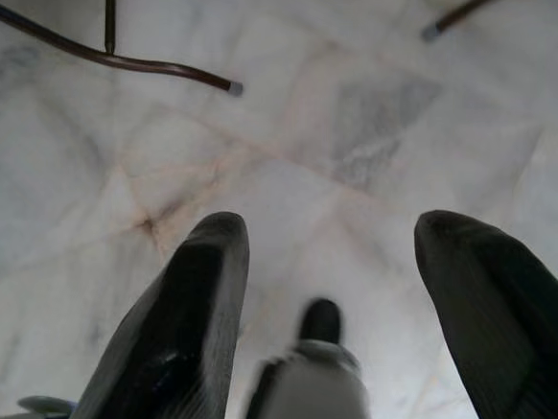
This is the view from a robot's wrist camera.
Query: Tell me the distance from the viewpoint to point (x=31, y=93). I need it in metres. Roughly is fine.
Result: ~0.87 m
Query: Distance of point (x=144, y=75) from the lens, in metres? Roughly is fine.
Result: ~0.82 m
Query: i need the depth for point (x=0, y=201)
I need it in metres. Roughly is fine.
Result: ~0.83 m
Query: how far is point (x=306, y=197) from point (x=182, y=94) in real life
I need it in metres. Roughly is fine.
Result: ~0.34 m
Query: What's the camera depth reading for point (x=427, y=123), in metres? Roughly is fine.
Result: ~0.70 m
